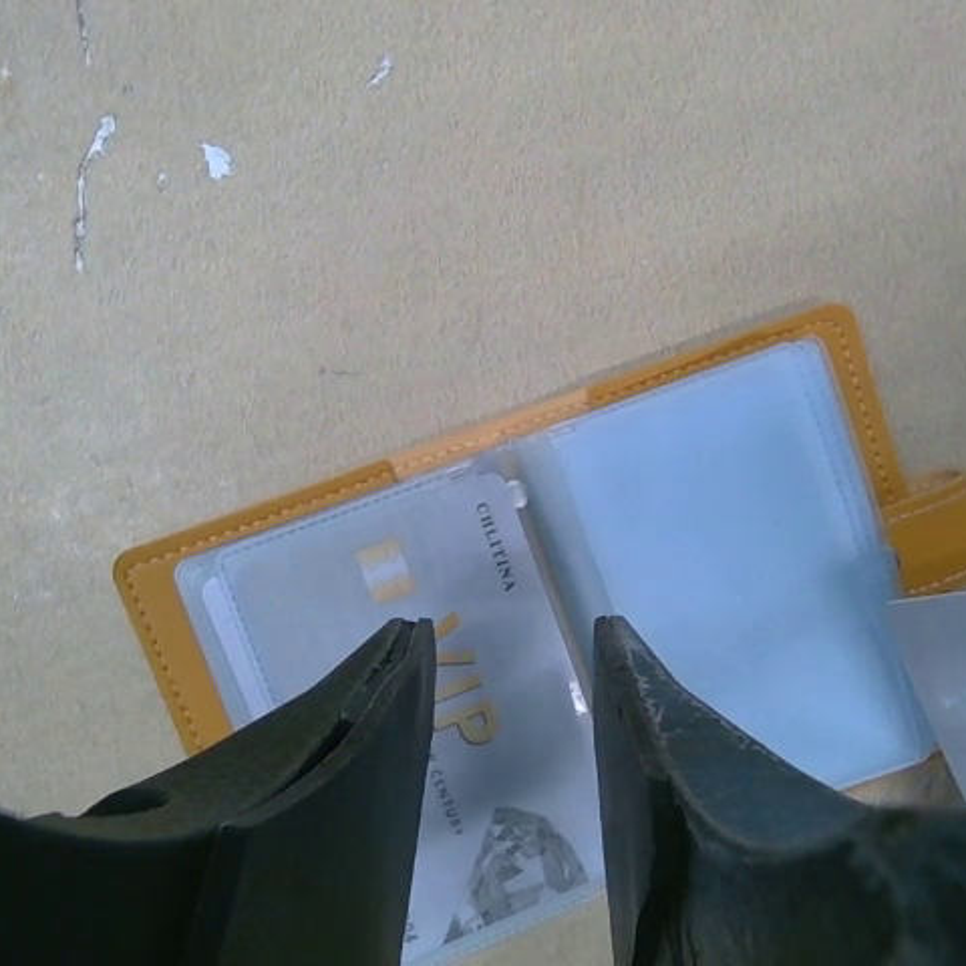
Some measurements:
Query: how much further does the gripper need to advance to be level with the sleeved card near <496, 588>
Give it in centimeters. Number only.
Result: 1.8
Query: Gripper aimed at the sleeved card near <496, 588>, within 3 cm?
Result: Yes.
